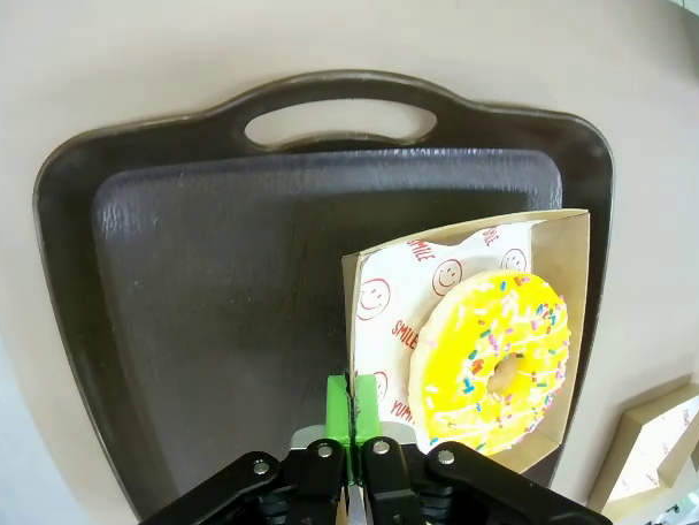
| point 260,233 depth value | 19.4 cm. |
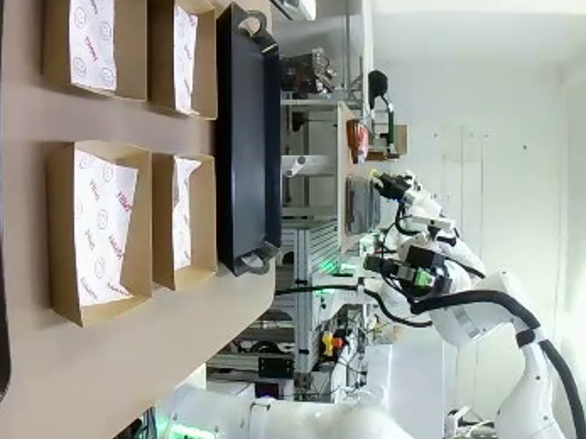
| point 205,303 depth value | 78.9 cm. |
